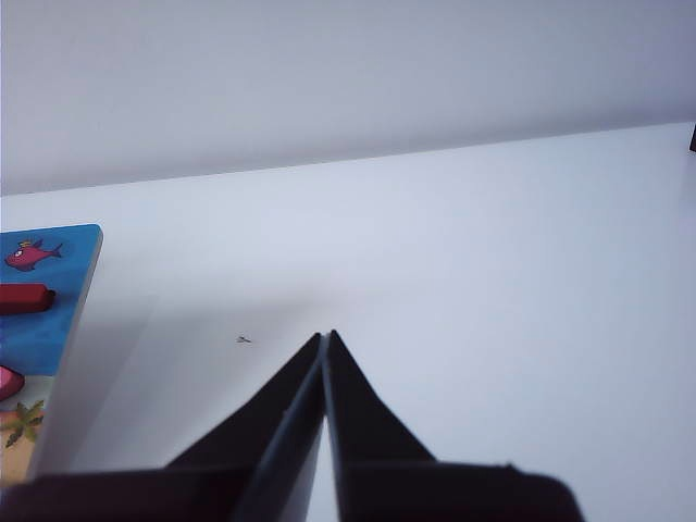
Input: For the log: distance between the point at (51, 91) and the point at (190, 374), in metres? Answer in a sentence.
Output: The segment joining the point at (51, 91) and the point at (190, 374) has a length of 0.402 m.
Input: what's the real distance the point at (468, 141) to the point at (8, 44)
Give it in metres. Answer in a sentence.
Output: From the point at (468, 141) to the point at (8, 44) it is 0.493 m.
Input: Which of the point at (146, 345) or the point at (560, 430) is the shorter distance from the camera? Answer in a sentence.
Output: The nearer to the camera, of the point at (146, 345) and the point at (560, 430), is the point at (560, 430).
Input: Which is closer to where the photo was taken from, the point at (190, 374) or the point at (468, 141)? Answer in a sentence.
Output: Between the point at (190, 374) and the point at (468, 141), the lens is nearest to the point at (190, 374).
Input: Seen from the camera, which is farther off, the point at (297, 238) or the point at (51, 91)? Answer in a sentence.
Output: Ranking the point at (297, 238) and the point at (51, 91) by depth, the farther comes out as the point at (51, 91).
Input: Checking: how far is the point at (8, 44) from my camera right now, in metres? Answer in a sentence.
Output: The point at (8, 44) lies at roughly 0.480 m from the camera.
